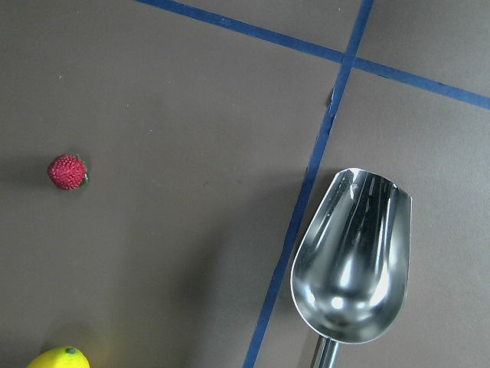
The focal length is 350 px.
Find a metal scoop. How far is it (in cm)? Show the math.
Location: (352, 261)
Edge pixels: (345, 342), (356, 168)
Size in the image = sqrt((356 - 345)^2 + (342 - 168)^2) = 174 px
True size ≈ 14.7 cm
Distance = focal length * true size / size in the image = 350 * 14.7 / 174 = 29.6 cm
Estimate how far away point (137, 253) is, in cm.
34.0
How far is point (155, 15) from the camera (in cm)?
33.1
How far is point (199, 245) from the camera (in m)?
0.337
